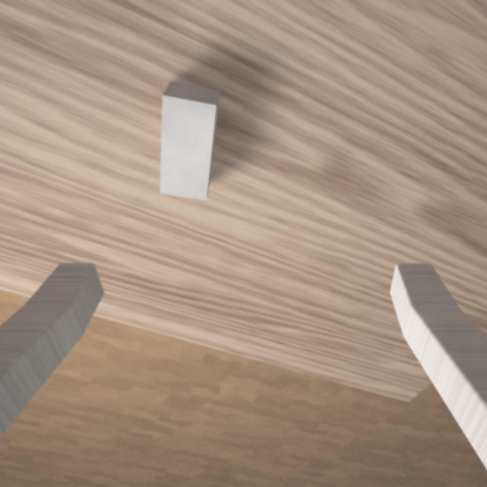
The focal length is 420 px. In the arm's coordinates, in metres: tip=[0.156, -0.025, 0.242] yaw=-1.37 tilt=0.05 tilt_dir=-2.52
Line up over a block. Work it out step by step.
Block: pixel (188, 140)
Spot straight below the gripper: (261, 55)
Gap right in the image ~ -0.055 m
Gap up in the image ~ -0.051 m
Image right, in the arm's axes = (cos(yaw), sin(yaw)) = (cos(-1.37), sin(-1.37)) = (0.199, -0.980)
Image up, in the arm's axes = (-sin(yaw), cos(yaw)) = (0.980, 0.199)
Move = gap right * image right + gap up * image up = -0.055 * (0.199, -0.980) + (-0.051) * (0.980, 0.199) = (-0.061, 0.044) m
Target = tip + move = (0.156, -0.025) + (-0.061, 0.044) = (0.095, 0.019) m
Length of the move = sqrt((-0.061)**2 + 0.044**2) = 0.075 m
Lined up already (within 0.02 m)? 0.075 >= 0.02, so no
